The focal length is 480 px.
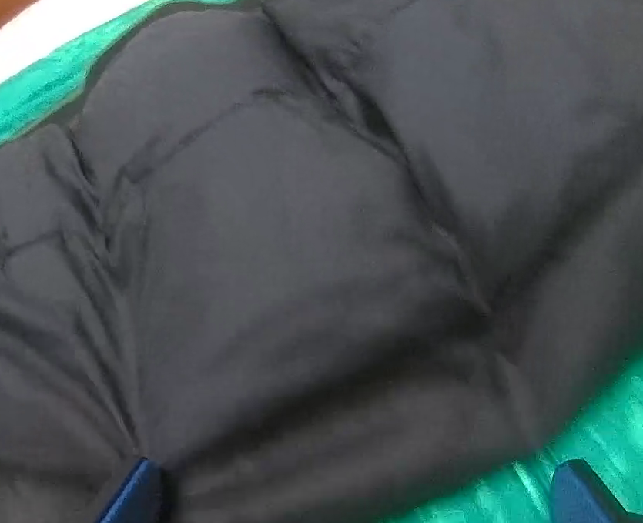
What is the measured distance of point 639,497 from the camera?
95mm

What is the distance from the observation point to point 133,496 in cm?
8.7

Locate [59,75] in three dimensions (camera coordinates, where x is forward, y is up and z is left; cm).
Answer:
(58.2, 28.0, 37.6)

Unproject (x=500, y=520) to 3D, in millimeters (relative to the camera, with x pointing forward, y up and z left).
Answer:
(103, -65, -45)

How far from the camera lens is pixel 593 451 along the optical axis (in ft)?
0.355

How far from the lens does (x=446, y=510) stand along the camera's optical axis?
10.8 cm

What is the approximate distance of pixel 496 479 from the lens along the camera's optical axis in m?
0.110

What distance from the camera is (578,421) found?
0.115 m

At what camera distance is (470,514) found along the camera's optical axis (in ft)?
0.348

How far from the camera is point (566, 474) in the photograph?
0.092m

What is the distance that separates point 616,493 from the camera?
0.322 ft

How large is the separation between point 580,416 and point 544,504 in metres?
0.028

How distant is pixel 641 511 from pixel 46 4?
1.617 metres

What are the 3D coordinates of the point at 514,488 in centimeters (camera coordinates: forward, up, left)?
(10.8, -5.8, -5.0)
